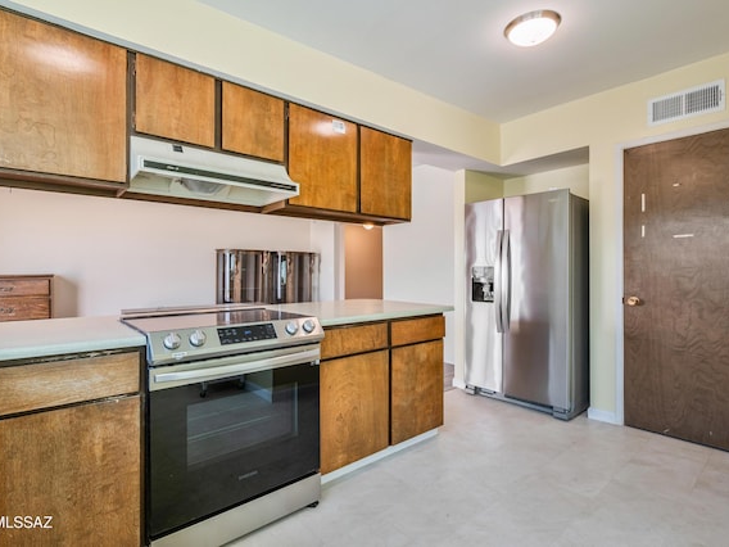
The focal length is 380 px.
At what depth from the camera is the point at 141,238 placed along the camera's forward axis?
5.12 meters

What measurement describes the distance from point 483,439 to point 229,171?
8.13 feet

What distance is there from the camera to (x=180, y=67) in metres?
2.01

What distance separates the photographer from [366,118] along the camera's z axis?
2.77 meters

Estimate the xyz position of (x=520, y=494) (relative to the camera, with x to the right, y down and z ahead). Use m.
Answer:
(0.84, 1.20, 2.11)

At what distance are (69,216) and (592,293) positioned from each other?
5.79 metres

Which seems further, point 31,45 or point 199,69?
point 199,69

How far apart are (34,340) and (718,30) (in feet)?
12.6

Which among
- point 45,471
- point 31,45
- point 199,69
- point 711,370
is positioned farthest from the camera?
point 711,370

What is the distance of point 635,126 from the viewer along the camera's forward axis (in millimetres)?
3041

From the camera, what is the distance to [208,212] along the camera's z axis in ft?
18.8

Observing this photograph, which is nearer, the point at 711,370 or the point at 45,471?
the point at 45,471

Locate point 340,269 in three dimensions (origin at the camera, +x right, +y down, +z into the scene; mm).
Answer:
(-414, -78, 6596)

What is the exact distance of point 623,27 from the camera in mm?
2298

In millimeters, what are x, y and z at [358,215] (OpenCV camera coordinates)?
(-45, -430, 2826)

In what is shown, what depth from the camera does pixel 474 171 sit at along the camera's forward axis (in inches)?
158

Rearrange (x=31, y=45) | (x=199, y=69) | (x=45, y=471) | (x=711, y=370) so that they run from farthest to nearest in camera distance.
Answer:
1. (x=711, y=370)
2. (x=199, y=69)
3. (x=31, y=45)
4. (x=45, y=471)

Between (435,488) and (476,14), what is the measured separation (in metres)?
2.66

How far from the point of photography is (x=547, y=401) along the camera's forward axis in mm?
3260

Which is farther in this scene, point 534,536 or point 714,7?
point 714,7

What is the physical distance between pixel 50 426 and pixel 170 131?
145 centimetres

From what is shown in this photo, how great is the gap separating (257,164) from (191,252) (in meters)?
3.81

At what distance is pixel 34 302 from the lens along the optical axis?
151 inches
